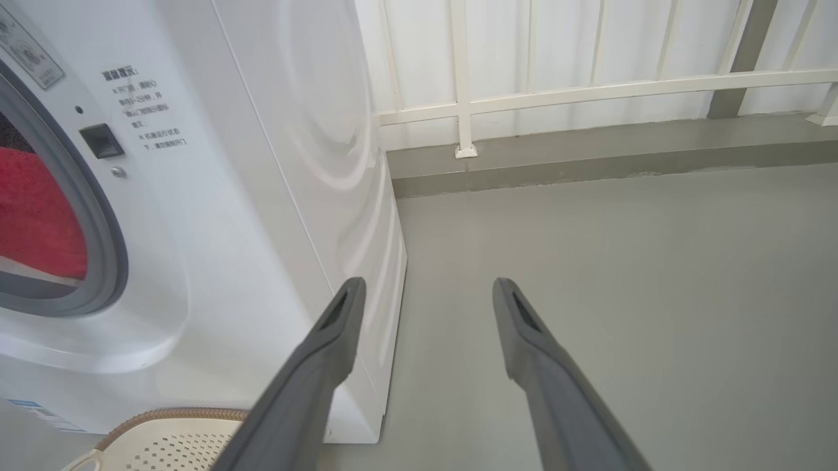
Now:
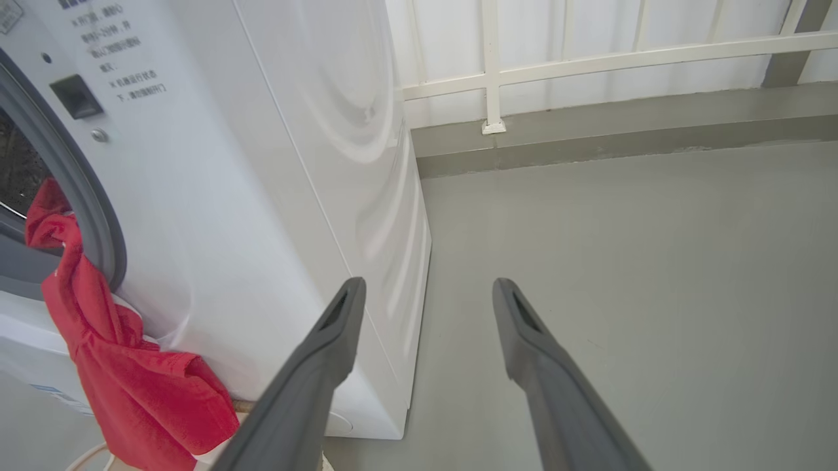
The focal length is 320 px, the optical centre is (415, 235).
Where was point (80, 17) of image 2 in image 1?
[119, 87]
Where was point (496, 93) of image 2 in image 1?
[468, 121]
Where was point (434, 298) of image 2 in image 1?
[409, 312]
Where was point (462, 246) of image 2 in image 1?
[436, 262]
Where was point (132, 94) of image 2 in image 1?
[157, 145]
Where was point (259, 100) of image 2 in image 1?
[258, 147]
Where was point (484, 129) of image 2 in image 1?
[457, 153]
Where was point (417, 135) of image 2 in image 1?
[393, 158]
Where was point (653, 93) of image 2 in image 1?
[611, 123]
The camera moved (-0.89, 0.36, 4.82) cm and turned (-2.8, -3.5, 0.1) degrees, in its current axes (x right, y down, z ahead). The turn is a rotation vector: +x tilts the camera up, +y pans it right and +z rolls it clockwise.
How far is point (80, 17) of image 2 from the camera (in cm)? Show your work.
Same point in image 1: (119, 87)
Lens distortion: too large to triangulate
Estimated depth: about 13.0 cm
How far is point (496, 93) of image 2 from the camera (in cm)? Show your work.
Same point in image 1: (468, 121)
Lens distortion: small
Corrected for the turn = (468, 121) rotated by (2.8, 3.5, -0.1) degrees = (489, 101)
Shift in y = 101 - 93 = 8 px, too small to triangulate
Estimated depth: about 86.4 cm
